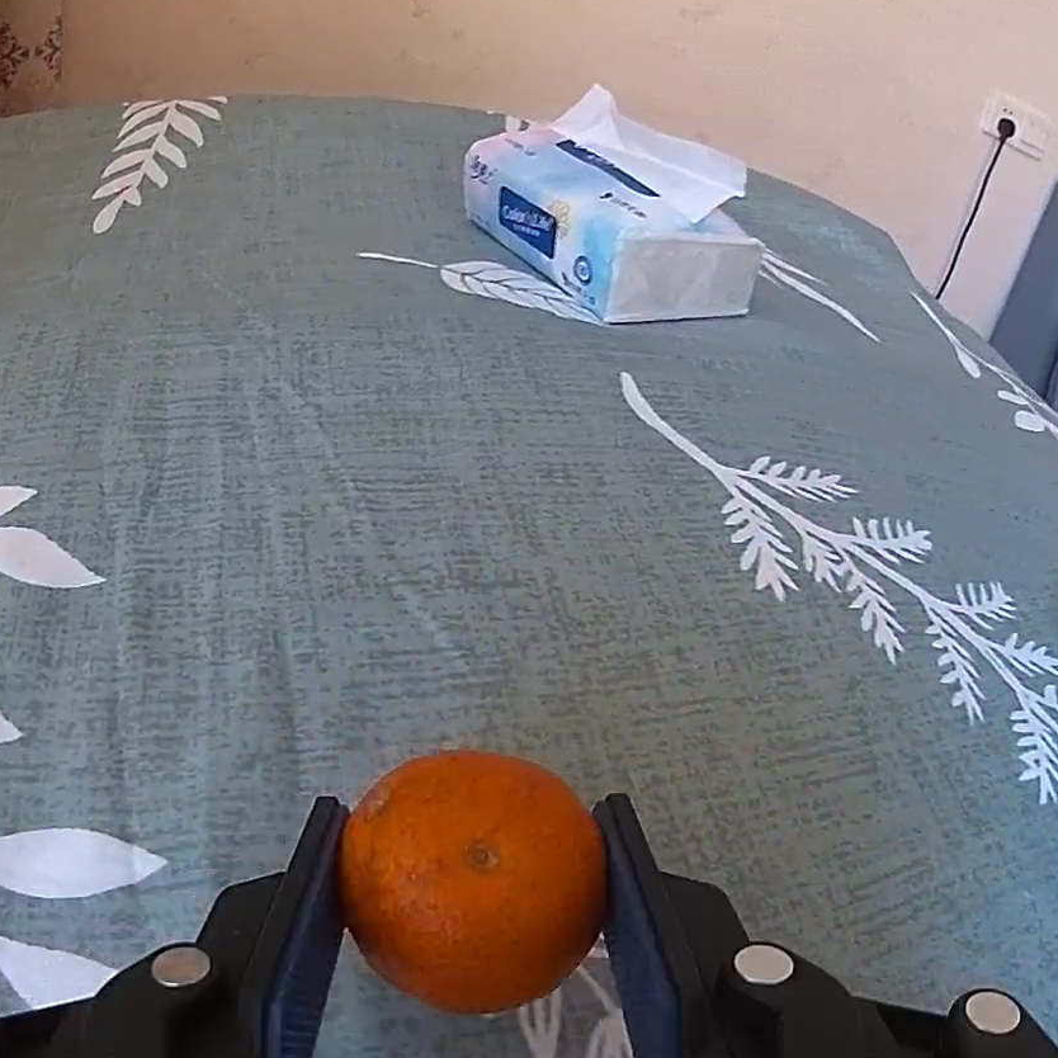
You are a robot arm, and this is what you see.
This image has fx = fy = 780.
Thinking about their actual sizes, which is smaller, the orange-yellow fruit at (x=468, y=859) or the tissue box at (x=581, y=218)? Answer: orange-yellow fruit
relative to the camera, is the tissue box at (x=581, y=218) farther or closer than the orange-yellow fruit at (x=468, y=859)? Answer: farther
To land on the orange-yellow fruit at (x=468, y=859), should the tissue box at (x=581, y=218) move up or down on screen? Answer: down
